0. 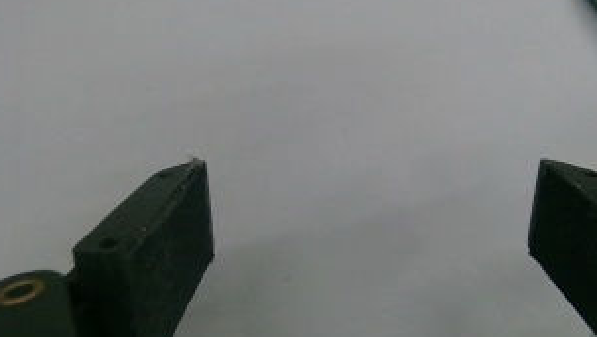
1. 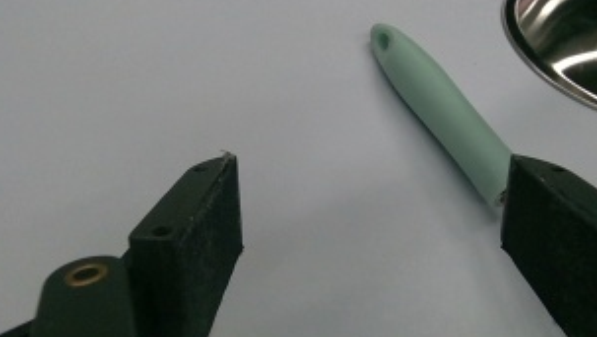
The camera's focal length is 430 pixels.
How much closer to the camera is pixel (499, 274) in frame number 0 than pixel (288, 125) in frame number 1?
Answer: 9.3 centimetres.
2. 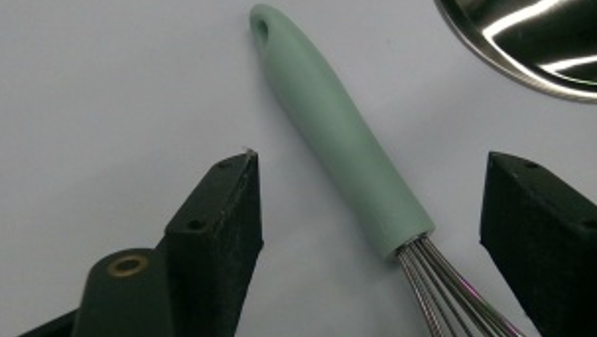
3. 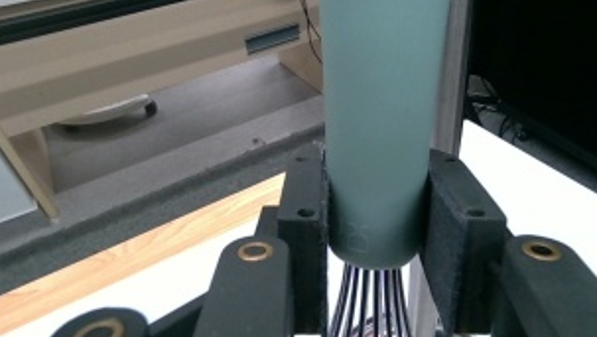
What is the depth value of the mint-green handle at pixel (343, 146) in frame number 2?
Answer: 15.8 centimetres.
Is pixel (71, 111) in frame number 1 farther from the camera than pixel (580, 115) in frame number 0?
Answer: Yes.
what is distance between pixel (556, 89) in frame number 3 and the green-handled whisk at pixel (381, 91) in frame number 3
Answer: 149.5 centimetres.
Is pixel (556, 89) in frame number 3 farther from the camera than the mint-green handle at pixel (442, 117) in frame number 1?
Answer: Yes.
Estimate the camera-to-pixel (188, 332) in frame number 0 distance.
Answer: 11.3 centimetres.
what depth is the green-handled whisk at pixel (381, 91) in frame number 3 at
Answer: 7.8 centimetres.
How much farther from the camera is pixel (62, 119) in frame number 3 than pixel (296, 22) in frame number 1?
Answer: 112.3 centimetres.
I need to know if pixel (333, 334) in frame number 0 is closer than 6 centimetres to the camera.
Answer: No.
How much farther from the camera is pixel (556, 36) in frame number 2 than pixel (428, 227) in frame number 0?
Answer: 6.5 centimetres.
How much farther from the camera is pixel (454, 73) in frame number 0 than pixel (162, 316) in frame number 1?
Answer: 9.3 centimetres.
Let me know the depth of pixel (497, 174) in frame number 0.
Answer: 14.2 centimetres.
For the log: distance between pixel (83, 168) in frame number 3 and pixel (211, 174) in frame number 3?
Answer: 54.3 centimetres.
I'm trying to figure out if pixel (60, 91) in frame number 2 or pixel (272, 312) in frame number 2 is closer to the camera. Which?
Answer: Pixel (272, 312) in frame number 2.
